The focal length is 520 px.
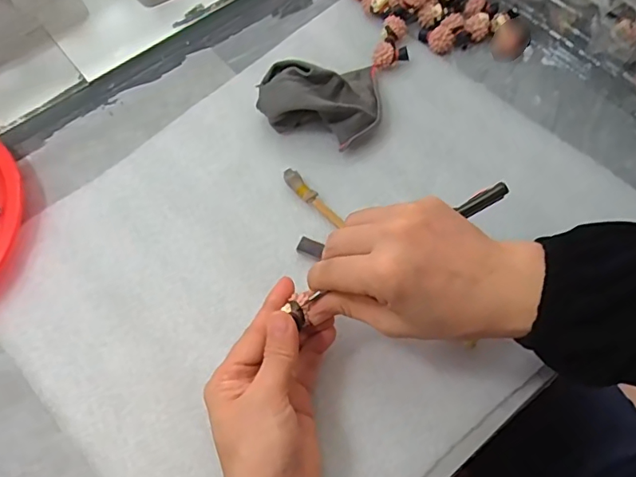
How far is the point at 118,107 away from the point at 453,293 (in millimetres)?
336

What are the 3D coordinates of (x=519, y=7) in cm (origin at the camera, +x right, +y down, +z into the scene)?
(18.2, -20.9, 47.0)

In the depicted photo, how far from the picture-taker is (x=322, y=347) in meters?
0.331

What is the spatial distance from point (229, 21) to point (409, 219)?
0.329m

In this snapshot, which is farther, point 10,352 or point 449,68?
point 449,68

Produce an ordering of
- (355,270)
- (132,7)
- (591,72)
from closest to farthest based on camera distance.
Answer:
(355,270), (591,72), (132,7)

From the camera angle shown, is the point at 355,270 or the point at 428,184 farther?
the point at 428,184

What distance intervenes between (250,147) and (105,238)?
130mm

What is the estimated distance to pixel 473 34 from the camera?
468 millimetres

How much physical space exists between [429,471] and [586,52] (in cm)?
36.6

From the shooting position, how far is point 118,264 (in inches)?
14.84

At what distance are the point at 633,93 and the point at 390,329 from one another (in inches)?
12.54

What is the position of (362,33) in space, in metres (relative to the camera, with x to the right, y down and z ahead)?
(0.041, -0.189, 0.480)

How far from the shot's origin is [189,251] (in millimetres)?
381

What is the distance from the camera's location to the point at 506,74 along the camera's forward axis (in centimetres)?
45.7

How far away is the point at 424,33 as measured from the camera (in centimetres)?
47.3

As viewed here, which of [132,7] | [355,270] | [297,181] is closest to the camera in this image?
[355,270]

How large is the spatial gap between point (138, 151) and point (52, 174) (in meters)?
0.072

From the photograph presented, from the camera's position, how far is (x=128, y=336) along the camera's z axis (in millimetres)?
355

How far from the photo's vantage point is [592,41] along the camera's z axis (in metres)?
0.440

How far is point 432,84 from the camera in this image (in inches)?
17.78

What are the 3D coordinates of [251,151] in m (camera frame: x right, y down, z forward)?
(-0.053, -0.069, 0.418)

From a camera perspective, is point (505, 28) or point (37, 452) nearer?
point (37, 452)
